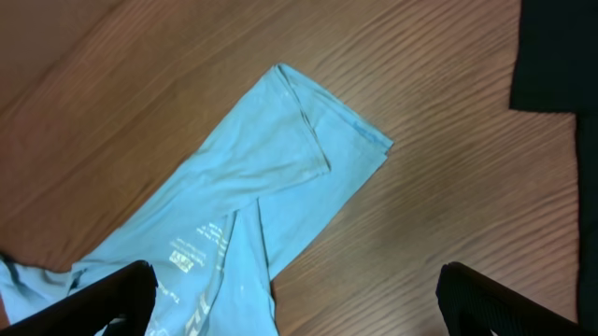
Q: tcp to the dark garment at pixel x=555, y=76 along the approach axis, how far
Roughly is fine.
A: About 0.27 m.
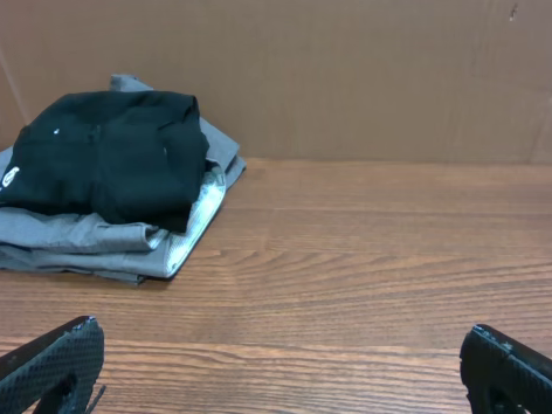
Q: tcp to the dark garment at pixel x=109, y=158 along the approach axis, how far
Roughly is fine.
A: About 0.29 m.
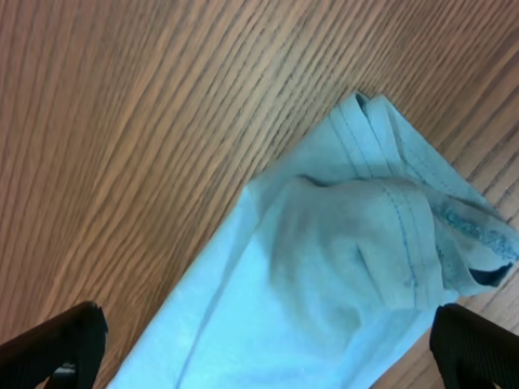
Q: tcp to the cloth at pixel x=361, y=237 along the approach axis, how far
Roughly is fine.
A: About 0.07 m.
